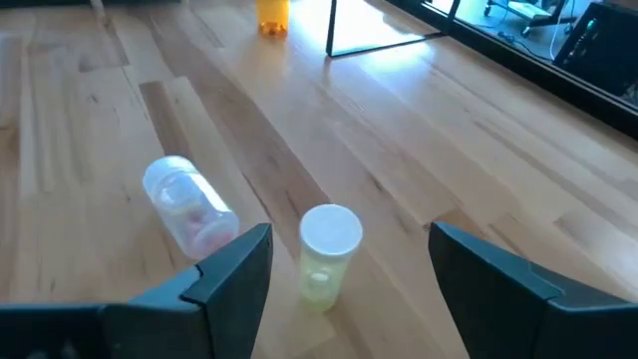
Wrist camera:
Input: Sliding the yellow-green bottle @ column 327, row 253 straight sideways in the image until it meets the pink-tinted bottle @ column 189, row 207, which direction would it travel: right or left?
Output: left
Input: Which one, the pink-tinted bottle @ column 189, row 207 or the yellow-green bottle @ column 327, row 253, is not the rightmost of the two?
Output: the pink-tinted bottle
